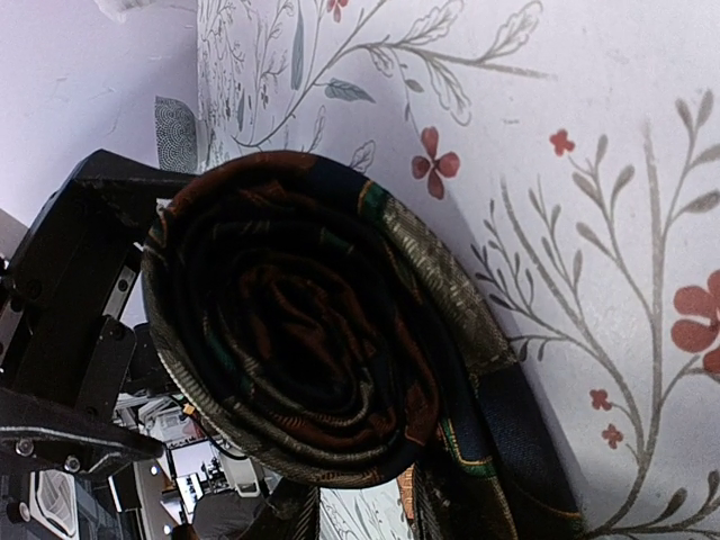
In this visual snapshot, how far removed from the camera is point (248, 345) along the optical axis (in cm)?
7.1

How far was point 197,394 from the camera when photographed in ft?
0.20

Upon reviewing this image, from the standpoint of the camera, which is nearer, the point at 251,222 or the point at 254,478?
the point at 251,222

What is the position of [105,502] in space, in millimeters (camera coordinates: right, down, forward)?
(-3469, 3176, 3704)

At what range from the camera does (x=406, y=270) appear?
0.07 m

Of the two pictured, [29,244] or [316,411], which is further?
[29,244]

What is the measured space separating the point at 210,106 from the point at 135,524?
609.2 cm

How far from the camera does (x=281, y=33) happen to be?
0.14m

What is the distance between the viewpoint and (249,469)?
0.70 metres

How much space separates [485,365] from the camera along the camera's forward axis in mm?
66

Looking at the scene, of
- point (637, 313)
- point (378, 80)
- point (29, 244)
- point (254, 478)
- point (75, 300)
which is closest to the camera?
point (637, 313)

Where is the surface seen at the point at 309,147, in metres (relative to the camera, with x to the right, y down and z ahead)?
(-0.018, -0.042, 0.130)

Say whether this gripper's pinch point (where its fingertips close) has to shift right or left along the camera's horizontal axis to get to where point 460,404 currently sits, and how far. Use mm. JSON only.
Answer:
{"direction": "right", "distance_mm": 17}

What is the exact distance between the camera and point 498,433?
64mm

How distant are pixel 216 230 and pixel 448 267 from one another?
4.5 cm

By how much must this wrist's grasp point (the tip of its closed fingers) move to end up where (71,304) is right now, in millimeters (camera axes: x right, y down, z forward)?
(-125, -37, 38)

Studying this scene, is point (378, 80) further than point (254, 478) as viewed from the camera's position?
No

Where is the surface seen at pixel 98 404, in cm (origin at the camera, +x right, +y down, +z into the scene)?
(-11.1, 5.8, 12.9)

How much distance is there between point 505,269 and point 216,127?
326 mm

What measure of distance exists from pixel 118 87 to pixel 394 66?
53.4cm

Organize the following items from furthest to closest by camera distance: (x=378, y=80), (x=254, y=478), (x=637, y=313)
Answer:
(x=254, y=478)
(x=378, y=80)
(x=637, y=313)

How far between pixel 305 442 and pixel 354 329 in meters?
0.03

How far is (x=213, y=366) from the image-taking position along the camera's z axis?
6.6 cm

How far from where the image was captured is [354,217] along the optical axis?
0.07m

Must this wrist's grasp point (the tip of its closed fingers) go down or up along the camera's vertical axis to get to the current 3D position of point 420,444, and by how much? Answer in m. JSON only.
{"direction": "up", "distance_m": 0.017}

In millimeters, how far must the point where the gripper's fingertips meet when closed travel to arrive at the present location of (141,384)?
399

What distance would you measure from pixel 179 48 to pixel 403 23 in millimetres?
523
